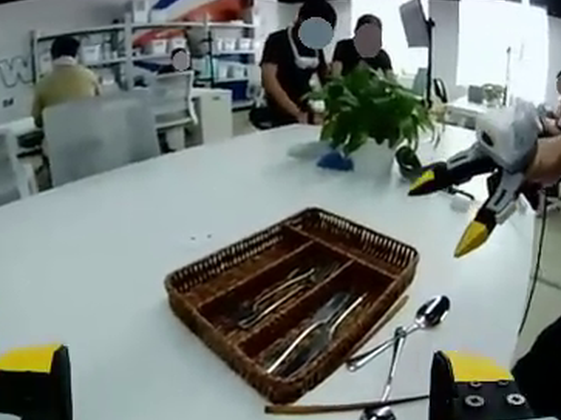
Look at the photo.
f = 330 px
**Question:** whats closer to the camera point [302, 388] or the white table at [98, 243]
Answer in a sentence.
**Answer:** I'd say point [302, 388].

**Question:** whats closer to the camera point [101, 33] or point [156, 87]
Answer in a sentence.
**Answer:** I'd say point [156, 87].

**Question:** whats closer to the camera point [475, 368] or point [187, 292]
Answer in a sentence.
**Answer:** I'd say point [475, 368].

